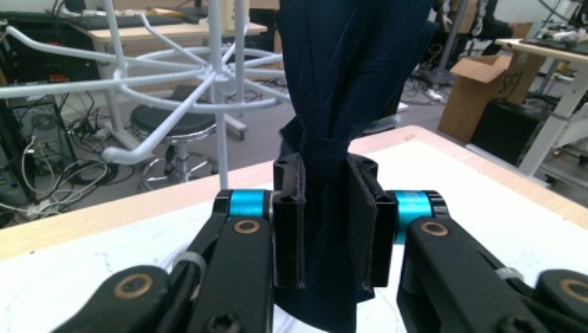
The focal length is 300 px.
**what depth is point (463,31) at**
It's 3.206 metres away.

**If you measured straight from point (283,207) to the dark navy cloth near (339,104) with a ruler, what would you get?**
It's about 0.035 metres.

**Work out how far the dark navy cloth near (339,104) is from the camera's viewpoint.**
Estimated at 0.089 metres.

**Work out which of point (2,140) and point (283,207) is closer to the camera.**
Going with point (283,207).

**I need to know if point (517,319) is closer than 0.03 metres to the camera.**
no

**does point (423,204) sit further than 0.034 metres away from the lens**
yes

